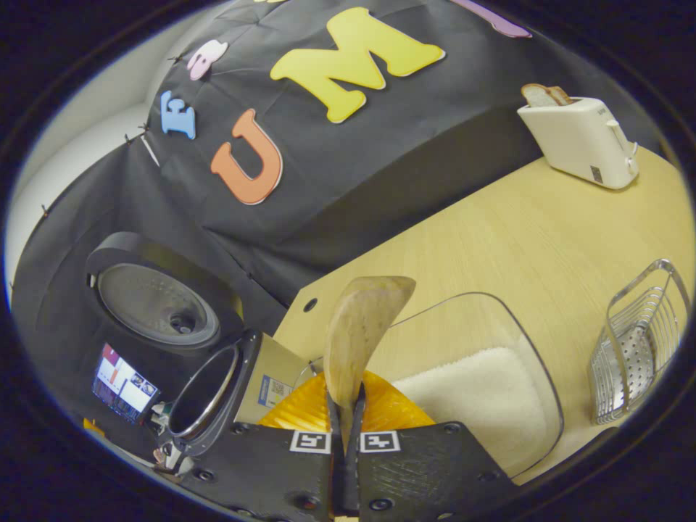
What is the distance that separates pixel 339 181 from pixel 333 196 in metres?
0.053

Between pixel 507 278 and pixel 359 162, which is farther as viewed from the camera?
pixel 359 162

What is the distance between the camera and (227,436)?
0.053 meters

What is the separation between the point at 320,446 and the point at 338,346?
0.156ft

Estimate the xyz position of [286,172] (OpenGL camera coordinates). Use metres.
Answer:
(-0.175, 0.293, -0.635)

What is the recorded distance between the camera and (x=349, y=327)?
0.305ft

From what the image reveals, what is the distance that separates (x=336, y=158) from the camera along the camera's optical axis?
55.6 cm

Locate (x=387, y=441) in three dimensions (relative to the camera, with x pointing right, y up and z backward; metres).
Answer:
(0.014, -0.069, -0.058)

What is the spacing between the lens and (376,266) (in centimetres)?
58.8

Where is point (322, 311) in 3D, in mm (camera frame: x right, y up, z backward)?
(-64, -145, -599)

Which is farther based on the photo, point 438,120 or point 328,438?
point 438,120

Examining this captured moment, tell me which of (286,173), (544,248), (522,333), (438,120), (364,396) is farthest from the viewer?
(286,173)

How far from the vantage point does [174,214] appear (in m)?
0.868

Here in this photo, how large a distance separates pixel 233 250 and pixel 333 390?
0.998 meters

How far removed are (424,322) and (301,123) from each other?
589mm

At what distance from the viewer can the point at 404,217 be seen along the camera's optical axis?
2.047ft

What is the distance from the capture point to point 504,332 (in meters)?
0.212

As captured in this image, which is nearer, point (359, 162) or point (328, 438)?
point (328, 438)

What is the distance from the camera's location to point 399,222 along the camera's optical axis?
63.9 centimetres

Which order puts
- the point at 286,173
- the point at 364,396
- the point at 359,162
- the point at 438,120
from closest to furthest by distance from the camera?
the point at 364,396 → the point at 438,120 → the point at 359,162 → the point at 286,173

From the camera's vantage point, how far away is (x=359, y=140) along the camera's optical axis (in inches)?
19.76

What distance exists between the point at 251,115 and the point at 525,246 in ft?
2.487

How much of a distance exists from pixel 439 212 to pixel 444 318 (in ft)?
1.232
